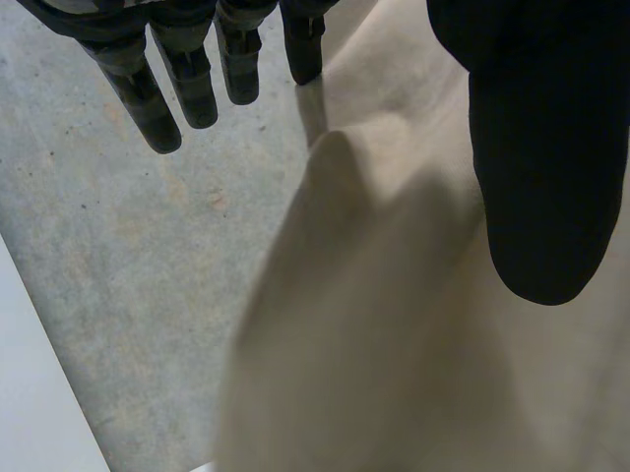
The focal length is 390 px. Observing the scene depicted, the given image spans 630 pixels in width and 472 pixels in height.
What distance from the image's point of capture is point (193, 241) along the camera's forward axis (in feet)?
2.091

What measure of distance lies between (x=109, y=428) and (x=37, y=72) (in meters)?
0.575

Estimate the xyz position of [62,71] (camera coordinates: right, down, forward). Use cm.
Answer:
(-39.5, -26.2, 59.6)

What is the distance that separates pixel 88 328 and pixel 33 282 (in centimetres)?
10.8

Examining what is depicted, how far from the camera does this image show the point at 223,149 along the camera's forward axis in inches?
25.28

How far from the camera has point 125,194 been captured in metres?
0.617

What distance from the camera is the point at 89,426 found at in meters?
0.606

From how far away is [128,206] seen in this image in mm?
619

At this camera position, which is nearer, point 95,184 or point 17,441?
point 17,441

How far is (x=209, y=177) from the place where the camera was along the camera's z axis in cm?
63.9

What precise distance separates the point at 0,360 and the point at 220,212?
1.140 ft

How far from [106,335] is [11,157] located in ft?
1.022

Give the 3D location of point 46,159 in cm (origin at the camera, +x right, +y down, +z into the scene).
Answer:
(-41.9, -12.4, 59.6)

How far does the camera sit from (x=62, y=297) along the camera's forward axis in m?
0.605

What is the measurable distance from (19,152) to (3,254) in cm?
15.7

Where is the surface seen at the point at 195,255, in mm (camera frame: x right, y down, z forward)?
(-199, 26, 638)

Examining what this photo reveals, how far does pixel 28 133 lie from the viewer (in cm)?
59.1

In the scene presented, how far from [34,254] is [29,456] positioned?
29.0cm

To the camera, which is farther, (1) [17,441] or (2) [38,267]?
(2) [38,267]

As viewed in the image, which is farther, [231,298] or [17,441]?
[231,298]

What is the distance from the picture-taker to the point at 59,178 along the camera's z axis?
60.0 centimetres
